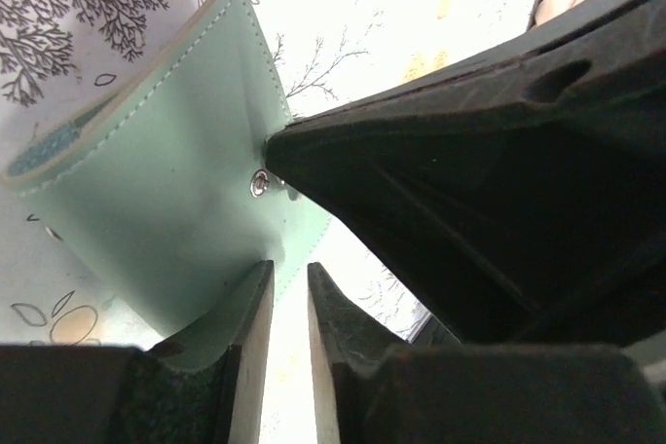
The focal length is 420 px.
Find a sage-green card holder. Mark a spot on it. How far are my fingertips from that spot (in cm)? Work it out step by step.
Where the fingertips would meet: pixel (290, 267), depth ≈ 14.9 cm
Sage-green card holder: pixel (134, 181), depth ≈ 9.4 cm
Ahead = object depth - fingertip depth = 9.4 - 14.9 = -5.5 cm
Right of the fingertips ≈ -3.4 cm
Down from the fingertips ≈ -2.6 cm
Distance = sqrt(ahead^2 + right^2 + down^2) = sqrt((-5.5)^2 + (-3.4)^2 + (-2.6)^2) = 7.0 cm
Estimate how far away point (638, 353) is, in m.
0.060
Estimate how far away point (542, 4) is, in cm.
44.8
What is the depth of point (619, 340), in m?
0.063
